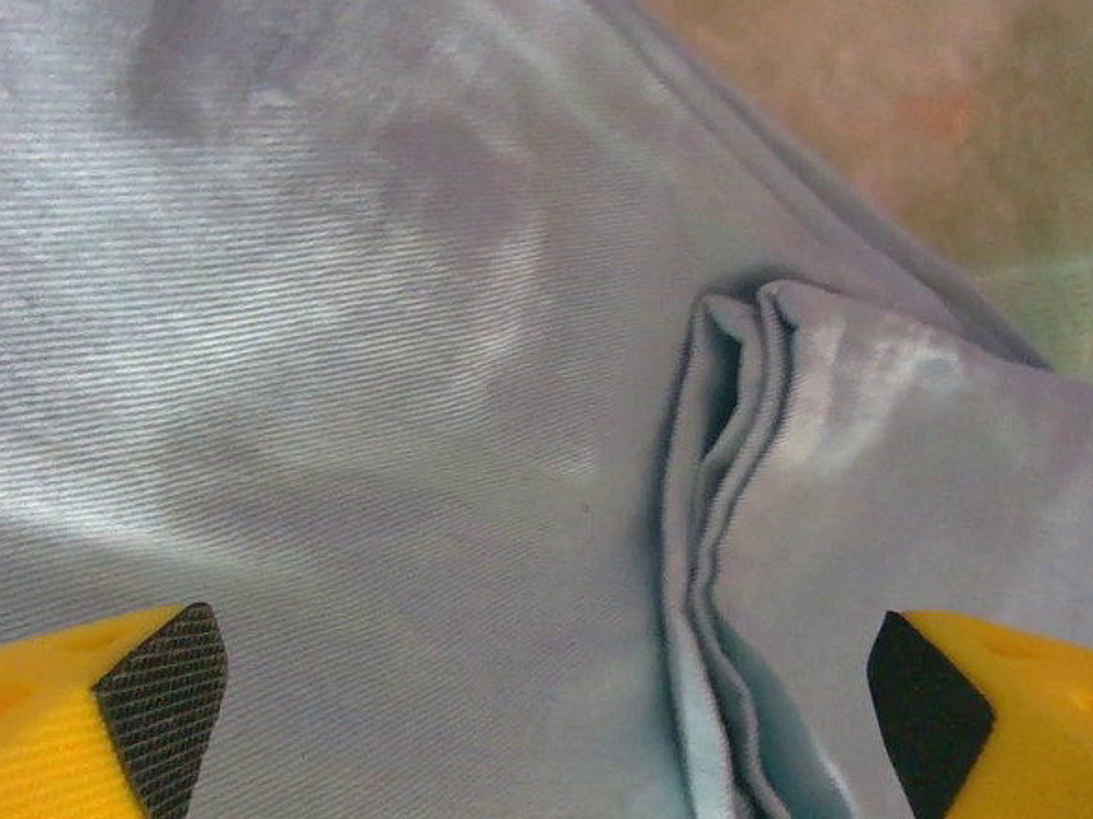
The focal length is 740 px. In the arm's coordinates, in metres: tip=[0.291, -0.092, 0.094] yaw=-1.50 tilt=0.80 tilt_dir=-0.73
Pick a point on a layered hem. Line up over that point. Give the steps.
Layered hem: pixel (715, 521)
Where the gripper would land: (329, 507)
Offset right in the picture ≈ 0.109 m
Offset up in the picture ≈ -0.012 m
Picture right, in the arm's axes = (cos(yaw), sin(yaw)) = (cos(-1.50), sin(-1.50)) = (0.071, -0.997)
Picture up, in the arm's axes = (-sin(yaw), cos(yaw)) = (0.997, 0.071)
Move = offset right × picture right + offset up × picture up = 0.109 × (0.071, -0.997) + (-0.012) × (0.997, 0.071) = (-0.004, -0.110) m
Goal = tip + move = (0.291, -0.092) + (-0.004, -0.110) = (0.287, -0.202) m
Length of the move = √((-0.004)² + (-0.110)²) = 0.110 m
Lined up before the move (within 0.02 m)? 0.110 ≥ 0.02, so no
